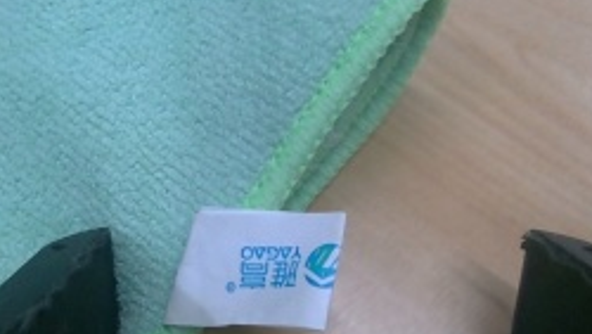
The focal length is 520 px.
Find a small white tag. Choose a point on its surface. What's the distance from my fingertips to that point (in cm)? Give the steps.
Where the fingertips would meet: pixel (312, 259), depth ≈ 11.2 cm
Small white tag: pixel (259, 261), depth ≈ 8.4 cm
Forward = object depth − fingertip depth = 8.4 − 11.2 = -2.8 cm
Right of the fingertips ≈ -1.1 cm
Down from the fingertips ≈ -0.1 cm
Total distance = √(forward² + right² + down²) = √((-2.8)² + (-1.1)² + (-0.1)²) = 3.0 cm
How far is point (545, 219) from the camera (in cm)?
11.3
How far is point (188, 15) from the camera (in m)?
0.099
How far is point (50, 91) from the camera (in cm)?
10.1
